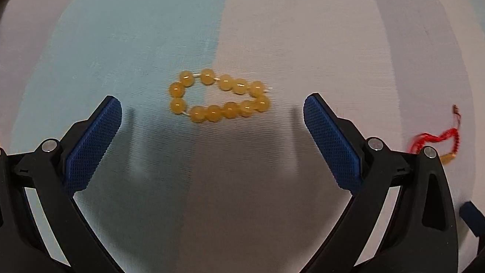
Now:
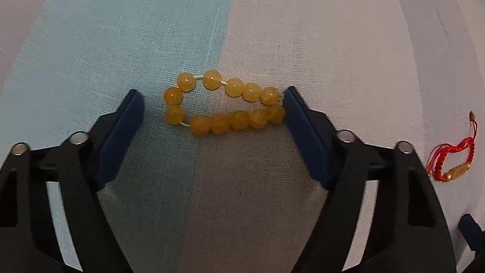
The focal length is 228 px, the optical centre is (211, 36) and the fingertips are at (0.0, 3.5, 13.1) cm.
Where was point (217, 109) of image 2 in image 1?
[212, 100]
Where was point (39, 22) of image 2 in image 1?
[55, 33]
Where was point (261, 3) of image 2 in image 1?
[249, 11]
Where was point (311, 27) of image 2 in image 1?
[295, 31]
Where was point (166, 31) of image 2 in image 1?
[167, 37]
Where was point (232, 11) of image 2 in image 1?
[224, 19]
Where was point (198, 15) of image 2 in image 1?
[195, 24]
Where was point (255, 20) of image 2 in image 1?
[244, 26]
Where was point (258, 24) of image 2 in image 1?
[246, 29]
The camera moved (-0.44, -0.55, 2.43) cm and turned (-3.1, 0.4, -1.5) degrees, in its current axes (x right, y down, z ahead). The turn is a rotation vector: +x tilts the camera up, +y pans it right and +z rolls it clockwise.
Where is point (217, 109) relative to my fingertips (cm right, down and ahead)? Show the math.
Same point in image 1: (212, 100)
Lens distortion: small
Without the rotation = (212, 100) rotated by (3.1, -0.4, 1.5) degrees = (209, 87)
Shift in y = 87 - 109 = -22 px
Pixels from centre = 87 - 36 = 51 px
Depth = (focal length * move down - pixels from centre * move ahead) / shift = (228 * (-0.55) - 51 * 2.43) / (-22) = (-125.4 - 123.93) / (-22) = -249.33 / (-22) = 11.3 cm
Right of the camera = (x - centre x) * depth / focal length = (217 - 211) * 11.3 / 228 = 0.3 cm
Down from the camera = (y - centre y) * depth / focal length = (109 - 36) * 11.3 / 228 = 3.6 cm
Offset = (right, down, depth) - fingertips = (0.3, 3.6, 11.3) - (0.0, 3.5, 13.1) = (0.3, 0.1, -1.8) cm
Is that point where the fingertips would close? yes
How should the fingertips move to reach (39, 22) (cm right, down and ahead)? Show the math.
Same point in image 1: (55, 33)
Lens distortion: too large to triangulate
Depth by eye ≈ 14.2 cm
Right of the camera ≈ -13.6 cm
Down from the camera ≈ -1.2 cm
Offset = (right, down, depth) - fingertips = (-13.6, -1.2, 14.2) - (0.0, 3.5, 13.1) = (-13.6, -4.7, 1.1) cm
Is that point where the fingertips would close? no
